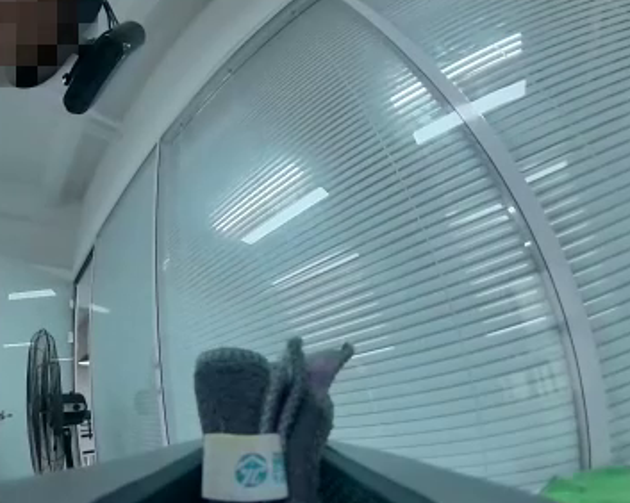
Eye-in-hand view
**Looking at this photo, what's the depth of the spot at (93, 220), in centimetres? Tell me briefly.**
The spot at (93, 220) sits 165.2 centimetres from the camera.

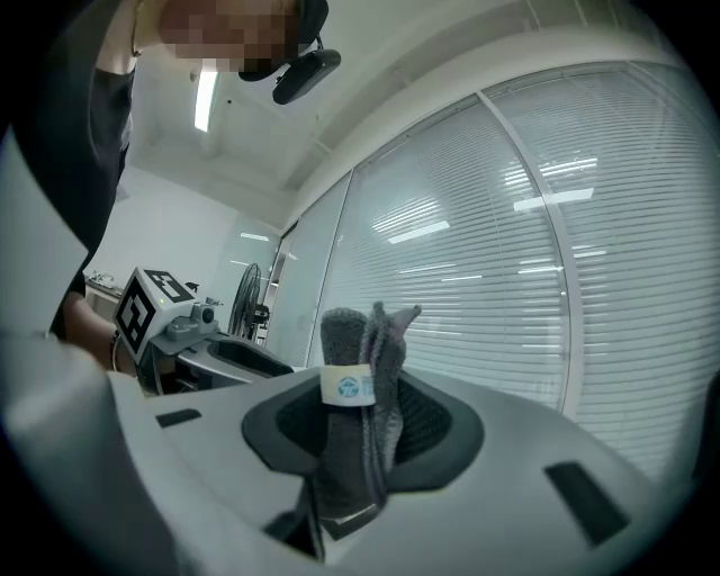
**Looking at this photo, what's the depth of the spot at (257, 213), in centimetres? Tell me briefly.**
The spot at (257, 213) sits 215.5 centimetres from the camera.

